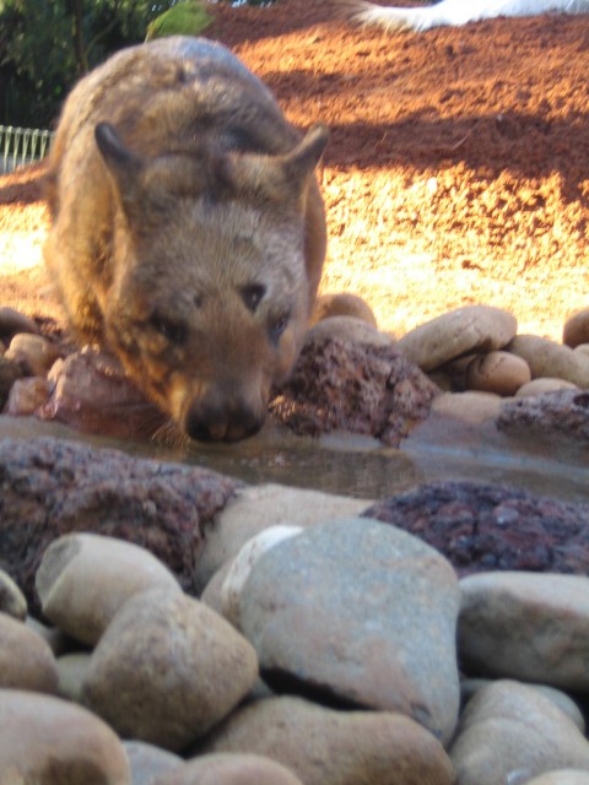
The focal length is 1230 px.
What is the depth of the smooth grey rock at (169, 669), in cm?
183.4
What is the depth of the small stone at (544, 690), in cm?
224.2
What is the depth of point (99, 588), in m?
2.244
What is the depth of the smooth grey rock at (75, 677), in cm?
202.3
